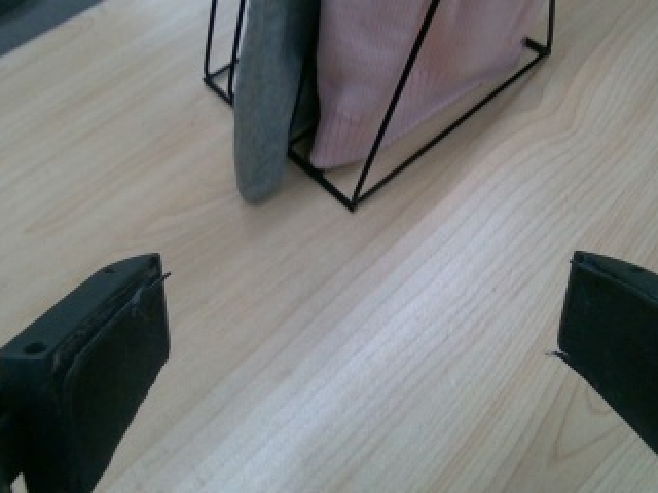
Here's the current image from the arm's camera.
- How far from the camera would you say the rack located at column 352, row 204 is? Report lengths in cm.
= 25.9
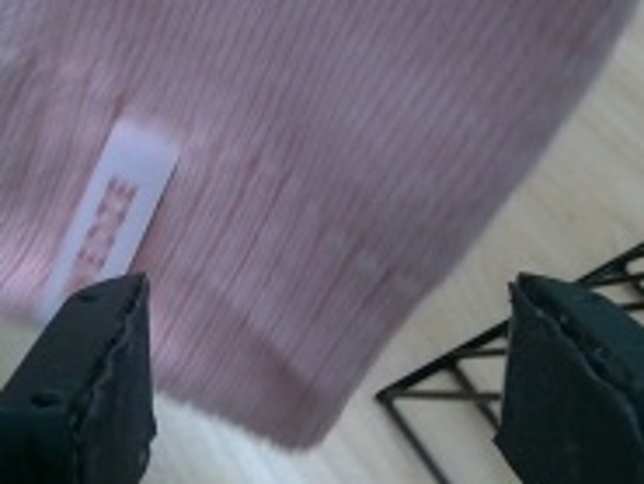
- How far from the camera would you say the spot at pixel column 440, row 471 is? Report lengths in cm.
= 27.9
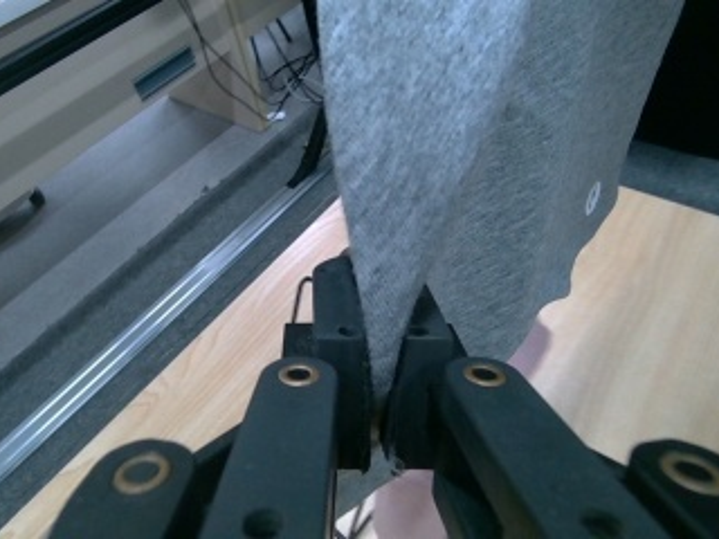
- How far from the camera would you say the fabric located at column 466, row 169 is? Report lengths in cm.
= 8.1
